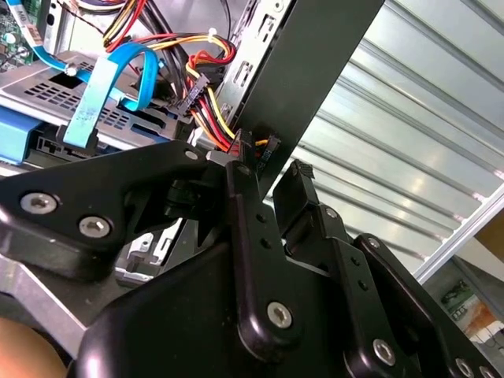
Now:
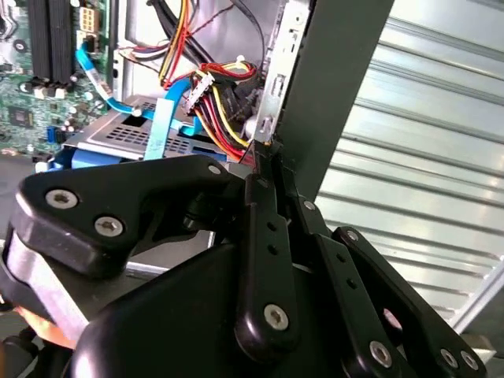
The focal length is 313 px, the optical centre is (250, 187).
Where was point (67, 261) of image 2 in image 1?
on the gripper
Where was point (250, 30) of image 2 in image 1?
[217, 9]
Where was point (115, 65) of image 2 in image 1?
[51, 10]
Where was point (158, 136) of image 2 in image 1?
[91, 104]
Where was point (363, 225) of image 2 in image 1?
hidden
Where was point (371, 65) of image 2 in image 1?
hidden
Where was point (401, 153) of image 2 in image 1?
[343, 167]
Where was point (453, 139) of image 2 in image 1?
[390, 163]
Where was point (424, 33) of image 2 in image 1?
[384, 57]
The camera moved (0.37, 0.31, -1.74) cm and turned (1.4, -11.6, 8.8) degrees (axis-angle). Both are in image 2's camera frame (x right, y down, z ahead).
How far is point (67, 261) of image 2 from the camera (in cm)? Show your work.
Same point in image 1: it moves with the camera, so can't triangulate
Depth by eye: about 6.5 cm
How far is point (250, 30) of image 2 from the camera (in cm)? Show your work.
Same point in image 1: (217, 9)
Lens distortion: small
With the camera's turn undone = (217, 9) rotated by (-1.4, 11.6, -8.8) degrees = (255, 23)
Disparity in y = 23 - 30 = -7 px, too small to triangulate
Depth by eye: about 30.5 cm
